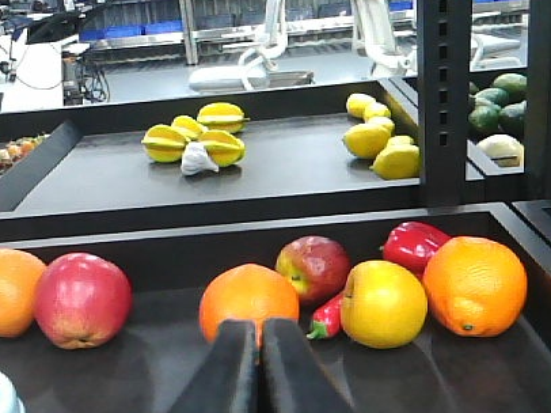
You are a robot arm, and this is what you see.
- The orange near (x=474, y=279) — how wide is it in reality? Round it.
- I'd put it at 9 centimeters.
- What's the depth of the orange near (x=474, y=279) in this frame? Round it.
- Roughly 62 centimeters from the viewpoint.
